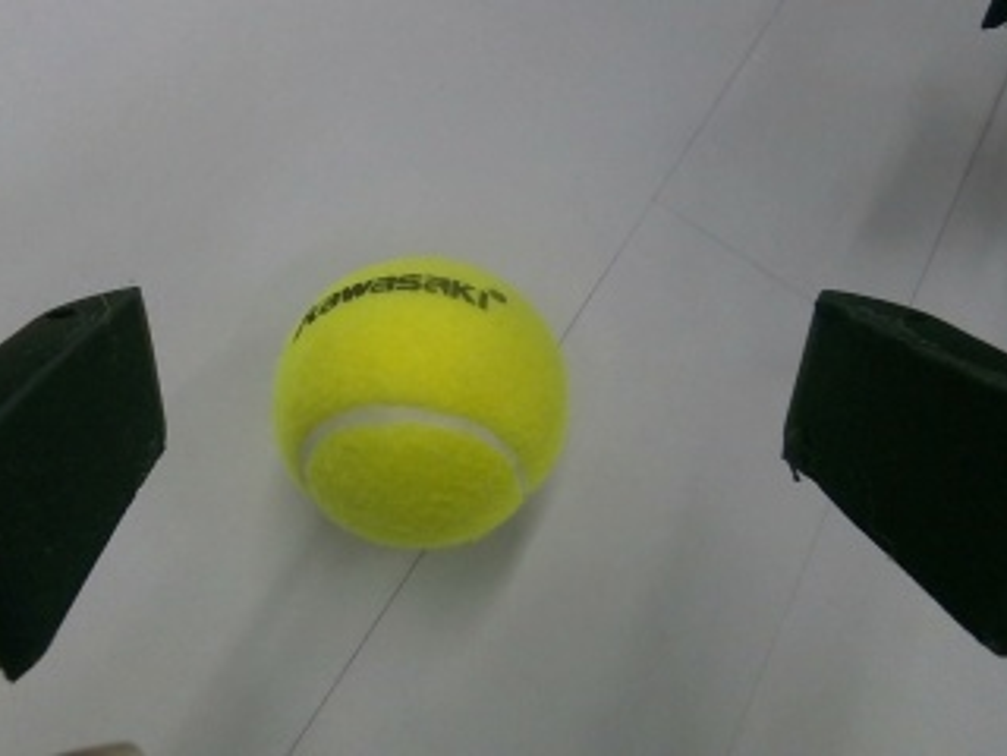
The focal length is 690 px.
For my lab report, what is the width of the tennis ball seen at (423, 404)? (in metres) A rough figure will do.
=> In reality, the tennis ball seen at (423, 404) is 0.06 metres wide.
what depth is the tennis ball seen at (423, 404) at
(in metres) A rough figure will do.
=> From the viewpoint of this photo, the tennis ball seen at (423, 404) is 0.13 metres away.
